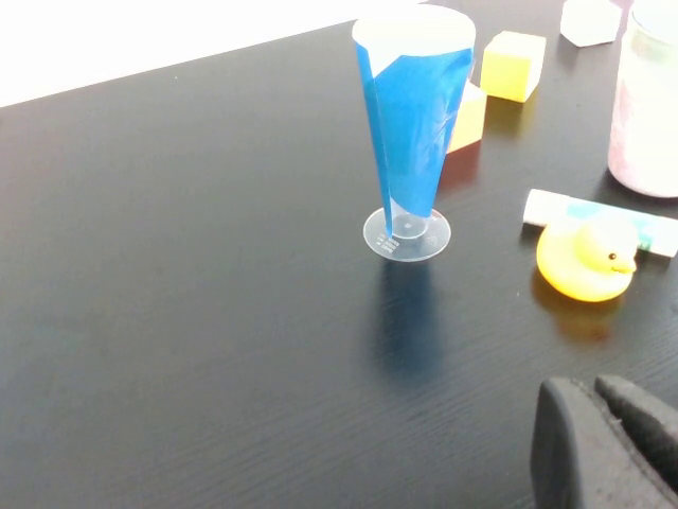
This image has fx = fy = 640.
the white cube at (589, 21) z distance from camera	55.6 cm
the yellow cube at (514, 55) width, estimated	4.6 cm
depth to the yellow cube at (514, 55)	46.6 cm
